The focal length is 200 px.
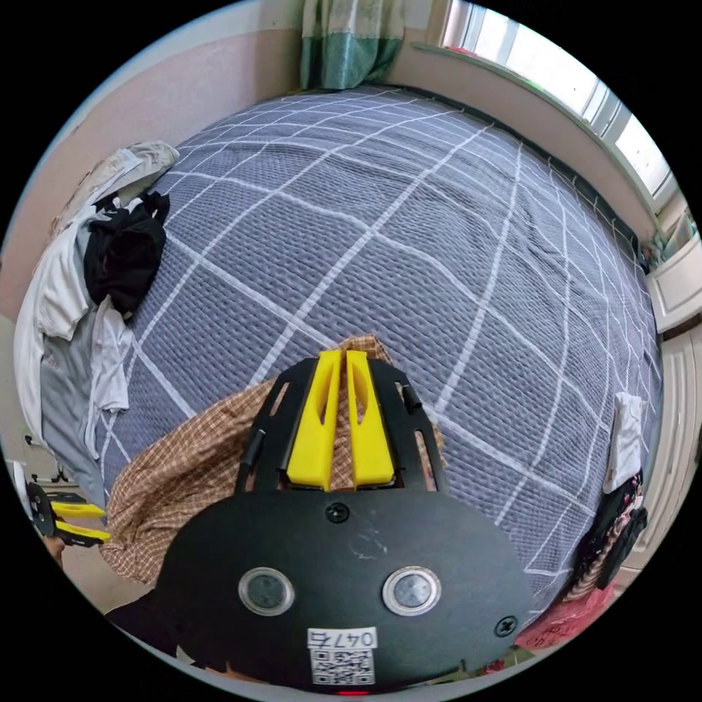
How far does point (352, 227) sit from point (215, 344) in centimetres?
24.7

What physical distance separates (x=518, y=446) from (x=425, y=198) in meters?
0.427

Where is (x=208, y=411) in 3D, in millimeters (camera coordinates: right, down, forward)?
(-168, 67, 201)

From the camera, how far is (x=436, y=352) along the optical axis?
23.8 centimetres

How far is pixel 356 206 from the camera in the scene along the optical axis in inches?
10.87

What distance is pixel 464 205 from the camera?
29.3 cm

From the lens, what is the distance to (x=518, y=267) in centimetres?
27.6

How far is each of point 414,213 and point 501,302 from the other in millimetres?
196

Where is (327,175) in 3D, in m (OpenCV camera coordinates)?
(-0.045, -0.333, 0.295)

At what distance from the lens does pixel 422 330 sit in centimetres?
24.1

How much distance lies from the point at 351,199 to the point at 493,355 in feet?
1.053

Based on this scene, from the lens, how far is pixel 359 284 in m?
0.248

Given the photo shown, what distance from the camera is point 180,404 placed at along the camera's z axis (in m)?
0.207

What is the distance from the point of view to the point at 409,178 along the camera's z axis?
300 millimetres

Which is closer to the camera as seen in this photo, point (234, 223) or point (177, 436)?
point (177, 436)

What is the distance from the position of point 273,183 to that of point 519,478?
0.640 metres

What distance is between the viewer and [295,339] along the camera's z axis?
0.231 metres

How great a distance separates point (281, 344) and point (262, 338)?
2.6 centimetres

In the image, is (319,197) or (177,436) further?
(319,197)

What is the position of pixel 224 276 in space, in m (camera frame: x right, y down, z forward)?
(-0.179, -0.109, 0.243)

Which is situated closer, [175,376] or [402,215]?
[175,376]
